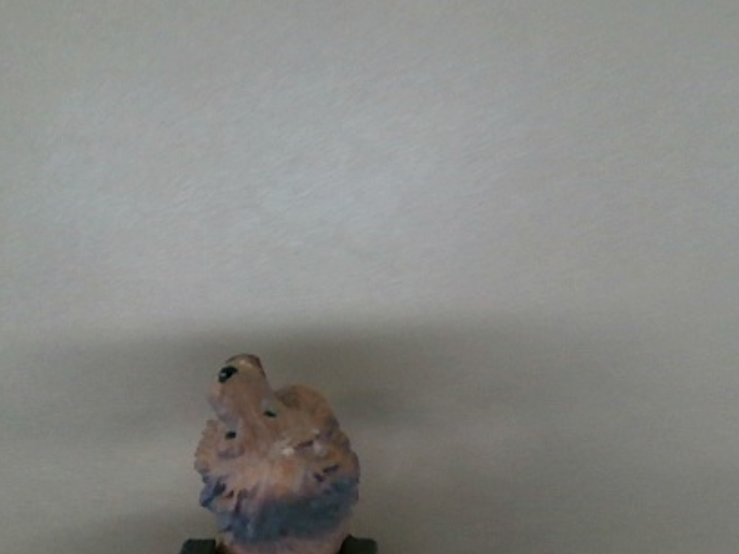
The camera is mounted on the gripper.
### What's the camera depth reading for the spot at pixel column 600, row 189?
9 inches

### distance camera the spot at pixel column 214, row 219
9 inches

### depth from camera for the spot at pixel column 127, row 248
8 inches

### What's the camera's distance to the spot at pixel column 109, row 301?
8 inches

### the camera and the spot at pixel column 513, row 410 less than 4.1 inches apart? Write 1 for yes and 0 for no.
0

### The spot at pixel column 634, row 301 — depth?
9 inches

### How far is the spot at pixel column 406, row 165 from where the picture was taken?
9 inches

